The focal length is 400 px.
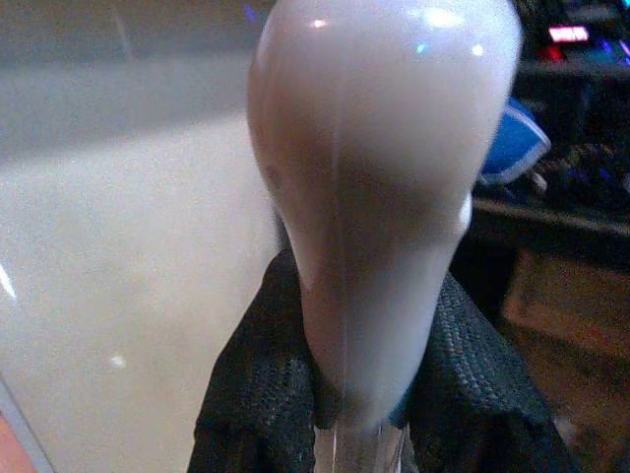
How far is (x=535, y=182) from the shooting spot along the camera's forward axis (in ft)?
1.895

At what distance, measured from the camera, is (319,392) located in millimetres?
67

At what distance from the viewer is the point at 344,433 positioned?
6.9 centimetres

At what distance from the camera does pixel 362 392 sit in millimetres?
64

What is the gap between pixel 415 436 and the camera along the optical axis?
2.73 inches

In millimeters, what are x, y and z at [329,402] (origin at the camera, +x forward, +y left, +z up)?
(67, -2, -28)

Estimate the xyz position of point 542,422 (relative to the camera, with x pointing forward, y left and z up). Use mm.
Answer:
(54, -31, -25)

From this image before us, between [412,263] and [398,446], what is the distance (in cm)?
4.2

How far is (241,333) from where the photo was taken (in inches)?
2.59

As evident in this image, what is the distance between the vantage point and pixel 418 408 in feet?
0.222

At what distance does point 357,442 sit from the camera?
0.231 ft

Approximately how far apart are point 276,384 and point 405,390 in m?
0.022

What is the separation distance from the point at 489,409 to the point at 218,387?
39mm

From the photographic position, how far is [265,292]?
0.072 m

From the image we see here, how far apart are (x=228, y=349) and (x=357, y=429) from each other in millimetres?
26

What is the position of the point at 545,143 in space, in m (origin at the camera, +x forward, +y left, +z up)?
(0.561, -0.320, 0.129)

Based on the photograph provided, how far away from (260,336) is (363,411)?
0.021m
